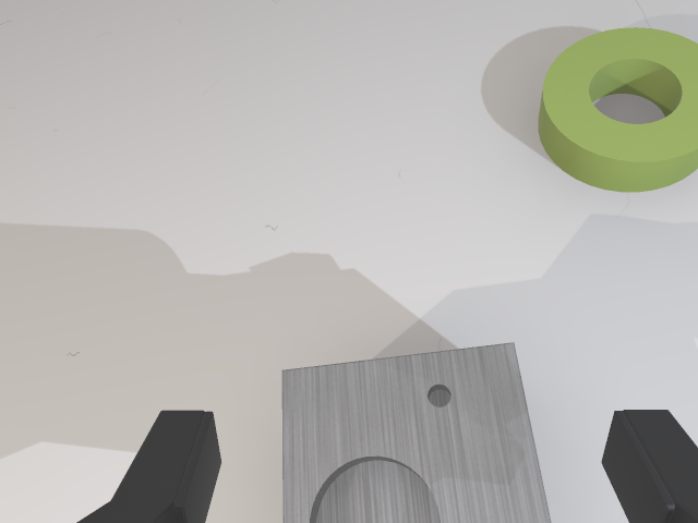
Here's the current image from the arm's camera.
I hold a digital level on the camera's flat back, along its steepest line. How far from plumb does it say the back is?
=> ~61 degrees
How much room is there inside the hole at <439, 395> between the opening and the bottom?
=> ~0.5 centimetres
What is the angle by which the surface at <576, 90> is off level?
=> ~0 degrees
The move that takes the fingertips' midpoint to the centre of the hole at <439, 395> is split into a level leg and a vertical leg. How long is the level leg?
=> ~1.7 centimetres
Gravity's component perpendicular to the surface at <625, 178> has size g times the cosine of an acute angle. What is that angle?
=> ~90 degrees
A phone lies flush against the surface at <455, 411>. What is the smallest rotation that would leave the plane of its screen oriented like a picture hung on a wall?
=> ~90 degrees
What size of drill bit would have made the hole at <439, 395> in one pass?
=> ~0.6 centimetres
